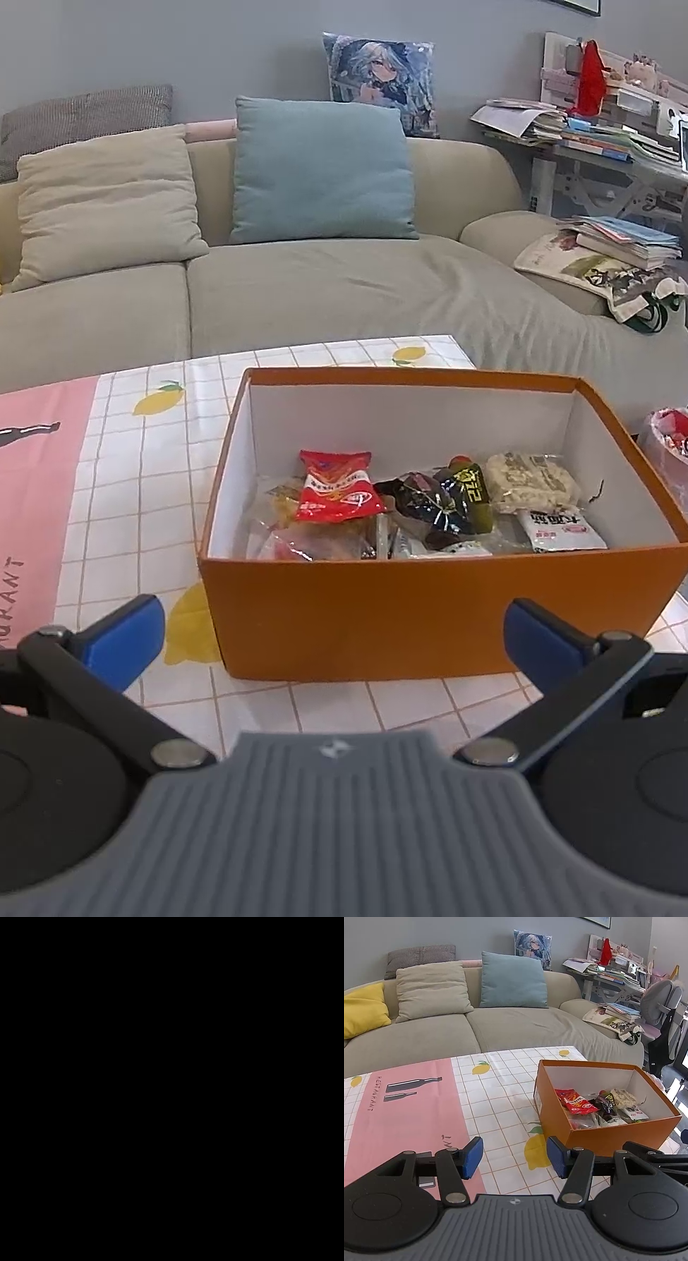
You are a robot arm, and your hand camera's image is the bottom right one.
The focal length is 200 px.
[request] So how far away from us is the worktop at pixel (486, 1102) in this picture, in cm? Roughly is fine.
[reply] Estimated at 48 cm.
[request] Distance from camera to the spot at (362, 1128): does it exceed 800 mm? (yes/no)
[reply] No
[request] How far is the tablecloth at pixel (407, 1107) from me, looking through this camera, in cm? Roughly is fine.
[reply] I'd say 43 cm.
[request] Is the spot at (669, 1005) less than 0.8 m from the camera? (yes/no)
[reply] No
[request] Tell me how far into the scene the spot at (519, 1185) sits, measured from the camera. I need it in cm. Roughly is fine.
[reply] That's 31 cm.
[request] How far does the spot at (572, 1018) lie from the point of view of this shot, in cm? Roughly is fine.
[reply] 110 cm, roughly.
